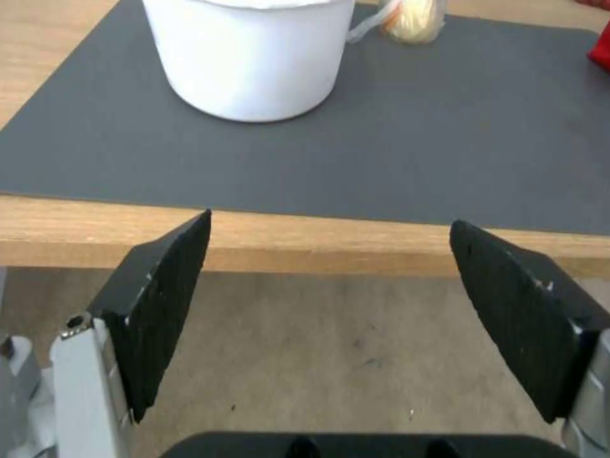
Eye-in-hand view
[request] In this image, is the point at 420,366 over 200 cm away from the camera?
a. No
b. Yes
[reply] a
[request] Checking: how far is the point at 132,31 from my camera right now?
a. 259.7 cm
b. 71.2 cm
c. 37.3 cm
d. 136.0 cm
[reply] c
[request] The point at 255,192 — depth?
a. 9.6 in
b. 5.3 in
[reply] a
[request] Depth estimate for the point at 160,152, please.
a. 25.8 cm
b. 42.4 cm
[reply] a
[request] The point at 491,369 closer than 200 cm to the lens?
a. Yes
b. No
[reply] a
